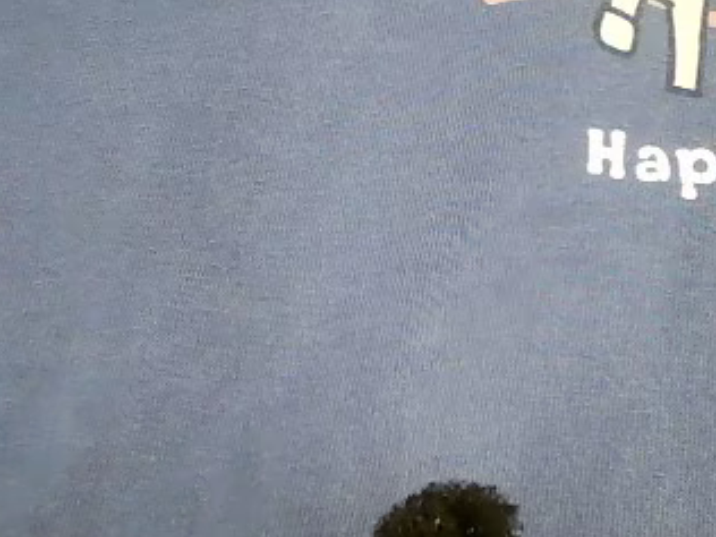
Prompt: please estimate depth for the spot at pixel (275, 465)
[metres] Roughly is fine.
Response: 0.12

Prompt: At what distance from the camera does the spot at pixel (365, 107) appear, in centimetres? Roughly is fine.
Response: 14

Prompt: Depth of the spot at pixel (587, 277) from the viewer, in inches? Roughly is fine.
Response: 5

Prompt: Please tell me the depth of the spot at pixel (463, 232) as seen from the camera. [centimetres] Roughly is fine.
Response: 14

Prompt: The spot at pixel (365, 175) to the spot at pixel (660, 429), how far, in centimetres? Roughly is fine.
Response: 7

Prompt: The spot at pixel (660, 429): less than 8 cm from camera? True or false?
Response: false

